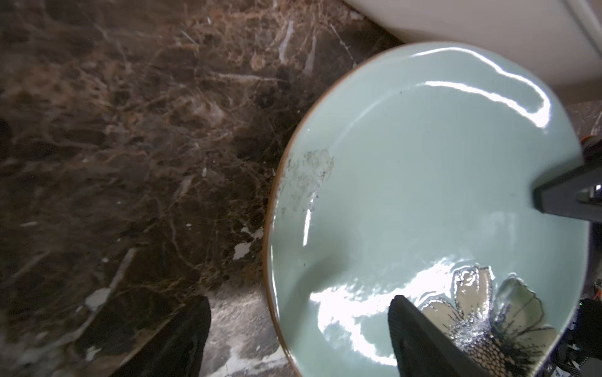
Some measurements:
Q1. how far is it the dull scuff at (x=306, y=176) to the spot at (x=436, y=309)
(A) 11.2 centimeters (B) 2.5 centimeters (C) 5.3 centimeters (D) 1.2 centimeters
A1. (A)

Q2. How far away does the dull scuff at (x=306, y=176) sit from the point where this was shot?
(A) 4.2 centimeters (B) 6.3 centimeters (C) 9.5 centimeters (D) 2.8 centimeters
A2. (C)

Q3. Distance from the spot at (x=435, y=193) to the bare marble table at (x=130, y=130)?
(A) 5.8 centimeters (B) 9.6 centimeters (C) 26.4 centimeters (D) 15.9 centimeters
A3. (D)

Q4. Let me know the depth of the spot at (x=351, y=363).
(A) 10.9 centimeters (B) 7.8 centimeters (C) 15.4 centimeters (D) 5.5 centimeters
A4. (A)

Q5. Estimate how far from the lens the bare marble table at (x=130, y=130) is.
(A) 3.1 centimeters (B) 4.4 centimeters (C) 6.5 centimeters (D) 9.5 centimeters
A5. (D)

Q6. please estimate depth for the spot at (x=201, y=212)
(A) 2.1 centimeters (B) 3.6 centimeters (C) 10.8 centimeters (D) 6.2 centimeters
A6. (C)

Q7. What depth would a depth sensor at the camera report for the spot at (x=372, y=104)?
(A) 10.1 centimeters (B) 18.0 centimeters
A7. (A)

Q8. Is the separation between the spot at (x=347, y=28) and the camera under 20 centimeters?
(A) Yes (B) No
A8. (A)

